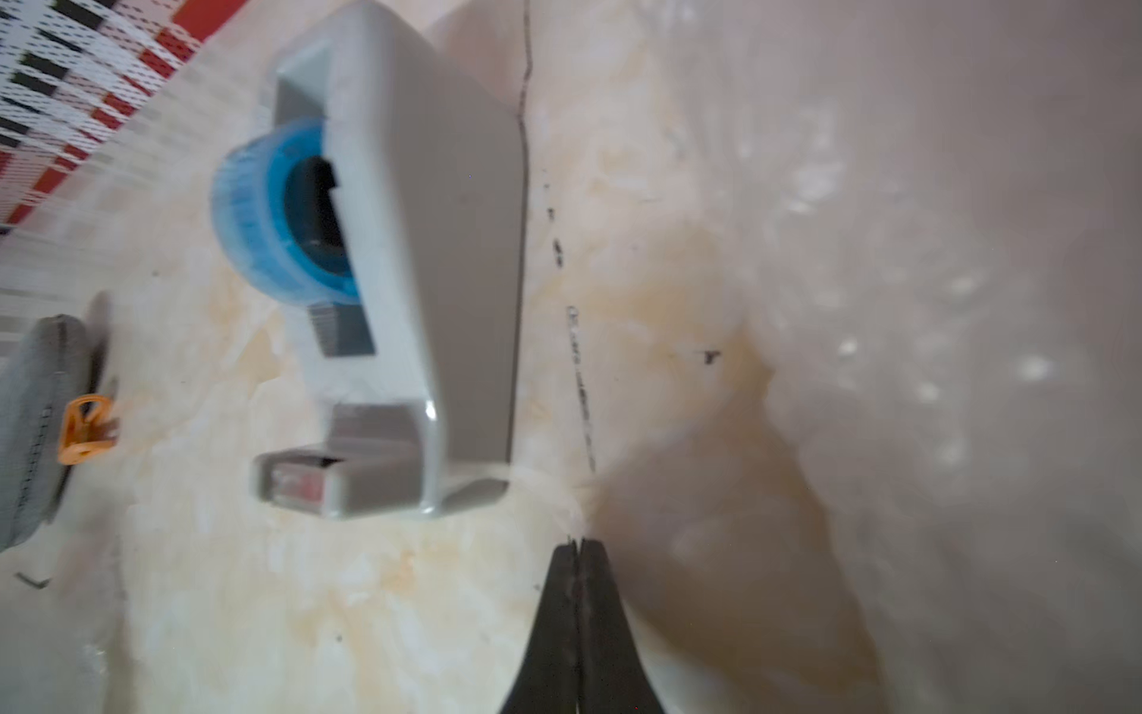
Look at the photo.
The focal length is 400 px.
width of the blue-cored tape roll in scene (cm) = 2.4
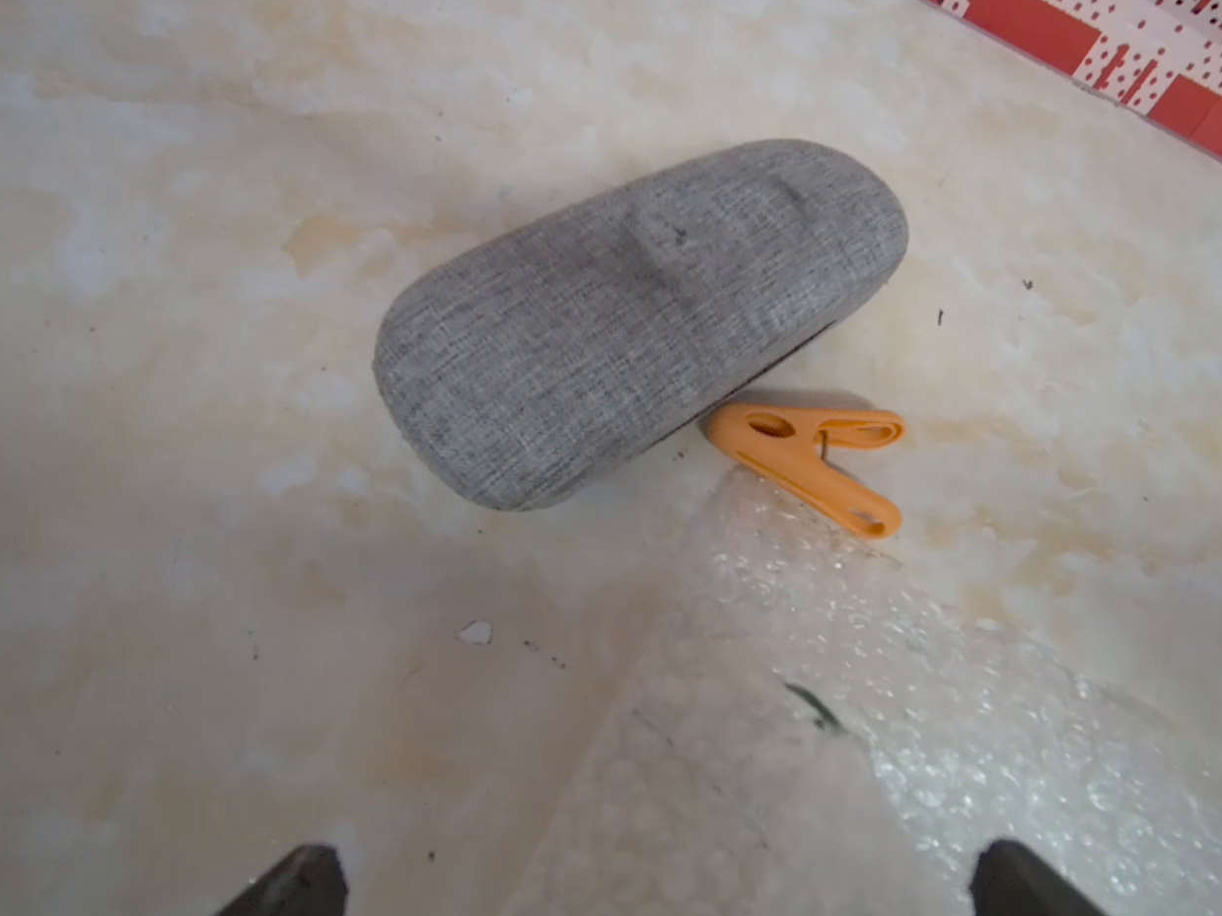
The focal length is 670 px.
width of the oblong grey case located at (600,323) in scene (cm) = 5.7
